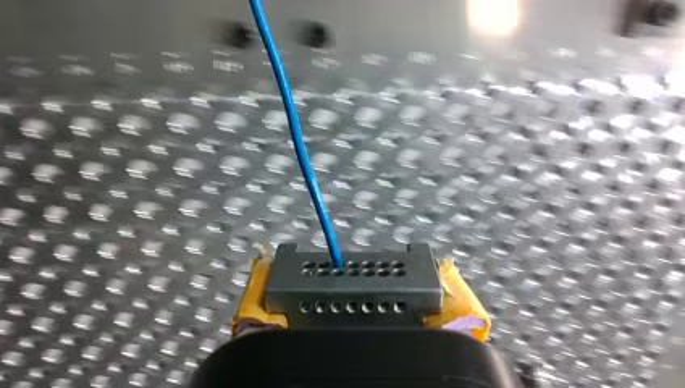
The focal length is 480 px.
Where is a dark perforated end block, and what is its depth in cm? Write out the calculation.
Location: (383, 291)
Opposite edges: (267, 285), (440, 285)
Span in pixels = 440 − 267 = 173 px
Real span ≈ 4.1 cm
Distance from the camera = focal length × real span ÷ span in pixels = 480 × 4.1 ÷ 173 = 11.4 cm
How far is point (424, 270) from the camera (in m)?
0.122
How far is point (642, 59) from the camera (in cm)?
21.2
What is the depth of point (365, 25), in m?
0.198
